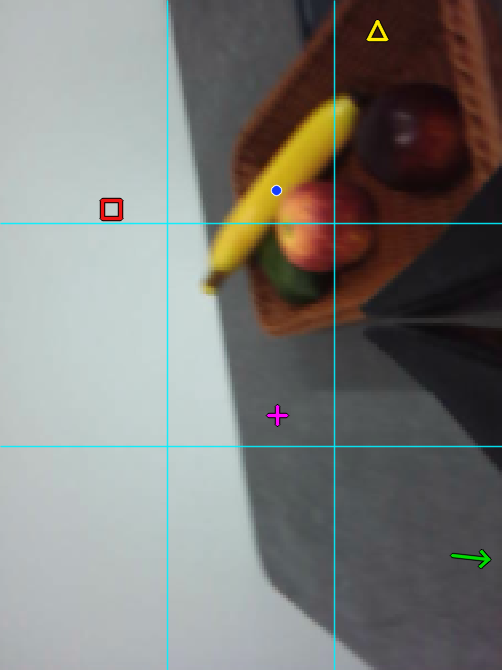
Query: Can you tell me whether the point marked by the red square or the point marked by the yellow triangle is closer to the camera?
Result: the point marked by the yellow triangle
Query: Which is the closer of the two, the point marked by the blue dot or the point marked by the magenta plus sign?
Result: the point marked by the blue dot
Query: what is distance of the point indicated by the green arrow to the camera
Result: approximately 33.8 centimeters
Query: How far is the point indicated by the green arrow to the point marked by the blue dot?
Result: approximately 31.0 centimeters
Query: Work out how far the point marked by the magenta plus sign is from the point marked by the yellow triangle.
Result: approximately 42.0 centimeters
